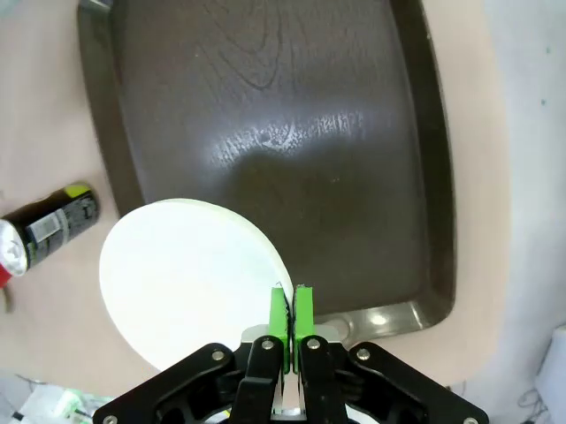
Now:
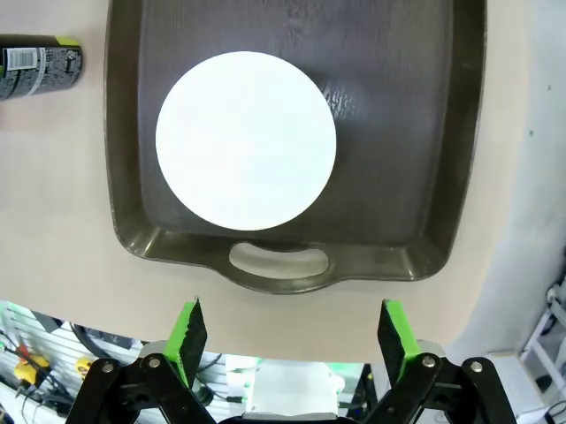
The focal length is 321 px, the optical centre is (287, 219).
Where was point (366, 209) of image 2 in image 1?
[371, 278]
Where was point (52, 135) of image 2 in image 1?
[92, 263]
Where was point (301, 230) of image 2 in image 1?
[318, 306]
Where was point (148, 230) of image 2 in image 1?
hidden
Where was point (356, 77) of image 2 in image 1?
[330, 170]
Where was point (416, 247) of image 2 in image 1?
[425, 297]
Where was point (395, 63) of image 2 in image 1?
[362, 145]
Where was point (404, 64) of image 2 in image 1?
[371, 144]
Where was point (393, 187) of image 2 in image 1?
[389, 254]
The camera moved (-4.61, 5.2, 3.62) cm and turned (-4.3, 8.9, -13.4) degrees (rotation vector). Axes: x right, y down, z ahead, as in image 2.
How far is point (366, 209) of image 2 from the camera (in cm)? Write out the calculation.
Same point in image 1: (371, 278)
Lens distortion: small
Without the rotation = (371, 278) rotated by (4.3, -8.9, 13.4) degrees = (307, 264)
Disparity in x = 307 - 366 = -59 px
Pixels from centre = 307 - 287 = 20 px
Depth = (focal length · move right - pixels from centre · move ahead) / disparity = (321 · (-4.61) - 20 · 3.62) / (-59) = (-1479.81 - 72.4) / (-59) = -1552.21 / (-59) = 26.3 cm
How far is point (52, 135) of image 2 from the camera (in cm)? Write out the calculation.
Same point in image 1: (92, 263)
Lens distortion: too large to triangulate
Depth ≈ 24.8 cm
